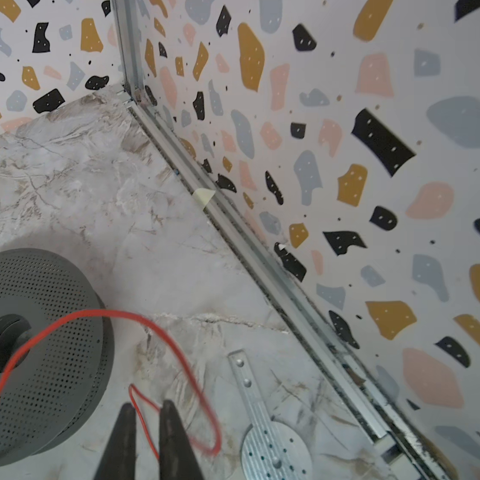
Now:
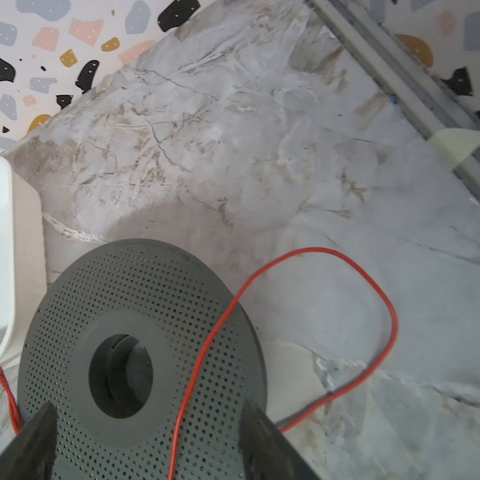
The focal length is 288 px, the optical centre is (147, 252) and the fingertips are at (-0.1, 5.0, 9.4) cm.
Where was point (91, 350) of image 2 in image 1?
out of view
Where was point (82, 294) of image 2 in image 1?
out of view
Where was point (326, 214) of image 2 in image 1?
[144, 233]
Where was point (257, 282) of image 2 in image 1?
[106, 276]
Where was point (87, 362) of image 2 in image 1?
out of view
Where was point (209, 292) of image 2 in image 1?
[74, 277]
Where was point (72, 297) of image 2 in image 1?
out of view
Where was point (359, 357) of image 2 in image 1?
[163, 310]
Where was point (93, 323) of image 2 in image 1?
out of view
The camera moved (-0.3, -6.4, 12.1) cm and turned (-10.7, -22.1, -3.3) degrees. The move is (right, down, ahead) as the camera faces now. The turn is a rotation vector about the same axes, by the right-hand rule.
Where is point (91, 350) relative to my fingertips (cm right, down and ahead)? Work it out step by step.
Match in image 1: out of view, so can't triangulate
Depth by eye ~ 22.8 cm
Right of the camera ~ -4.4 cm
Down from the camera ~ 7.2 cm
From the fingertips = (right, down, depth) - fingertips = (-4.4, 7.2, 22.8) - (-0.1, 5.0, 9.4) = (-4.3, 2.2, 13.4) cm
Between the fingers? no
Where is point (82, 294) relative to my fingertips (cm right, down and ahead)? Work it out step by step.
Match in image 1: out of view, so can't triangulate
Depth by eye ~ 24.6 cm
Right of the camera ~ -5.6 cm
Down from the camera ~ 3.4 cm
From the fingertips = (right, down, depth) - fingertips = (-5.6, 3.4, 24.6) - (-0.1, 5.0, 9.4) = (-5.5, -1.6, 15.2) cm
Between the fingers? no
